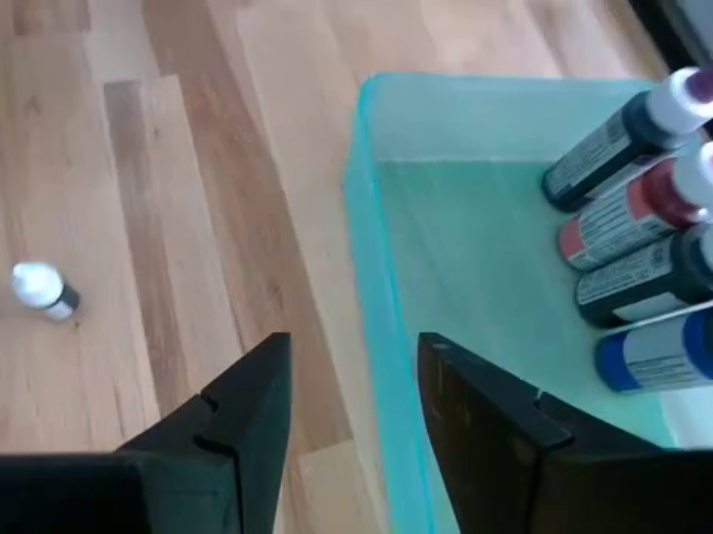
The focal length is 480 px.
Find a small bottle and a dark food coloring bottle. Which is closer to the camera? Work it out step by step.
Small bottle: at (651, 126), depth ≈ 23.5 cm
Dark food coloring bottle: at (710, 347), depth ≈ 20.8 cm
Depths: 20.8 < 23.5
Answer: dark food coloring bottle
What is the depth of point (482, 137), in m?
0.294
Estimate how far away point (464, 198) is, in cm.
29.6
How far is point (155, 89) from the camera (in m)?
0.286
